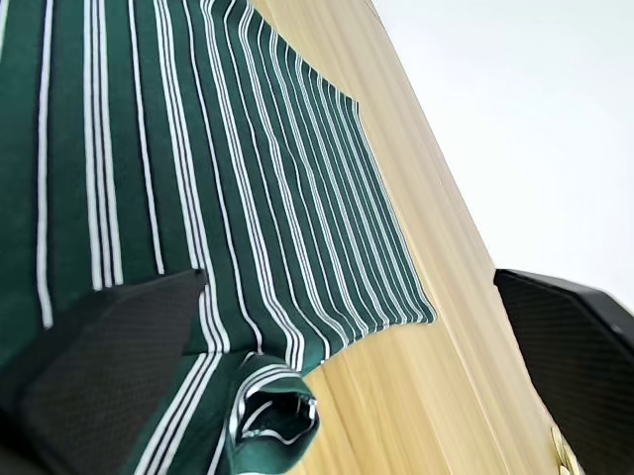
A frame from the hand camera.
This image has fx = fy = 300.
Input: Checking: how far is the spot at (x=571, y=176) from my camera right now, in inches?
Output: 22 inches
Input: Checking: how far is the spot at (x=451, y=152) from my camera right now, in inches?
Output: 27 inches
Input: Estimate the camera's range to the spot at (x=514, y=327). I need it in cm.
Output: 9 centimetres
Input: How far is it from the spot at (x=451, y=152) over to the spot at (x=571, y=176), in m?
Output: 0.23 metres
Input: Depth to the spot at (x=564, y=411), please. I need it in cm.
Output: 7 centimetres
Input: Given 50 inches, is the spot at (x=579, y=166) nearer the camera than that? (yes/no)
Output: yes
